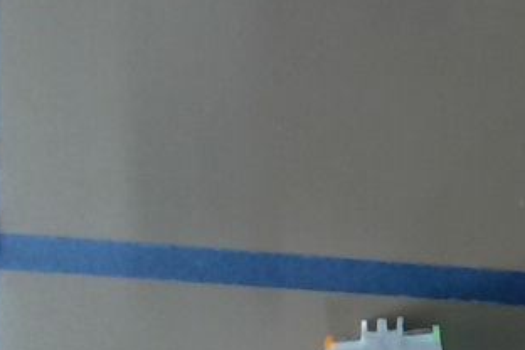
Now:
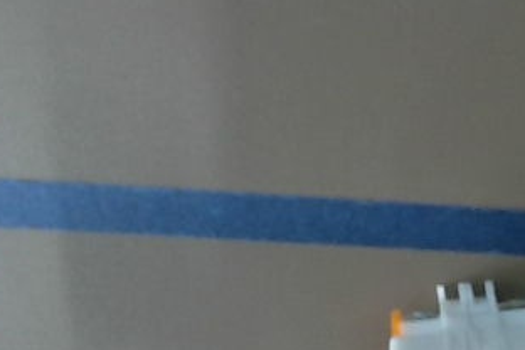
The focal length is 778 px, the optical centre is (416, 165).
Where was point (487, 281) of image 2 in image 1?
[398, 317]
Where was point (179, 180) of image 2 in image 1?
[174, 239]
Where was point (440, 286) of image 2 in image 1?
[363, 321]
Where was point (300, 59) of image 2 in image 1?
[265, 153]
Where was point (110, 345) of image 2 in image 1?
out of view
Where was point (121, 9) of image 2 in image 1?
[141, 116]
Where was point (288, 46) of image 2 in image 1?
[257, 144]
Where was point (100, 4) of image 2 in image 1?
[125, 113]
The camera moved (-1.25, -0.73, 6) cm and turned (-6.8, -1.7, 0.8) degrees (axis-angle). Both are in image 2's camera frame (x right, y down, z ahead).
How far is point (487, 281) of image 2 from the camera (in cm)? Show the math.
In image 1: (398, 317)
Lens distortion: small
Corrected for the turn = (398, 317) rotated by (6.8, 1.7, -0.8) degrees = (423, 223)
Shift in x = 423 - 487 = -64 px
Pixels from centre = 423 - 416 = 7 px
Depth = (focal length * move right - pixels from centre * move ahead) / shift = (778 * (-1.25) - 7 * 6) / (-64) = (-972.5 - 42) / (-64) = -1014.5 / (-64) = 15.9 cm
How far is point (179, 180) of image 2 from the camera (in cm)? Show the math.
In image 1: (174, 239)
Lens distortion: small
Corrected for the turn = (174, 239) rotated by (6.8, 1.7, -0.8) degrees = (201, 149)
Shift in y = 149 - 180 = -31 px
Pixels from centre = 149 - 165 = -16 px
Depth = (focal length * move down - pixels from centre * move ahead) / shift = (778 * (-0.73) - (-16) * 6) / (-31) = (-567.94 - (-96)) / (-31) = -471.94 / (-31) = 15.2 cm
